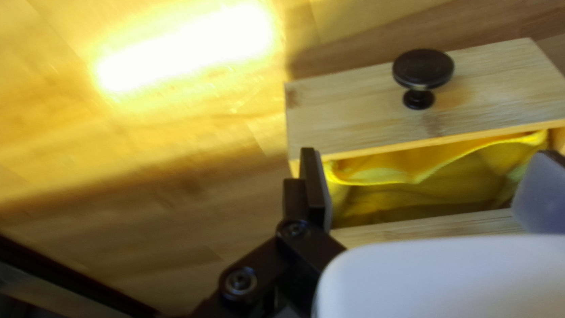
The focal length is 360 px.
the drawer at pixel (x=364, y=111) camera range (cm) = 21
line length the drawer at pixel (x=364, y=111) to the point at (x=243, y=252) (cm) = 31
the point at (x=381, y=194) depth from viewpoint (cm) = 28
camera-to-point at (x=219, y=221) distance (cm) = 40
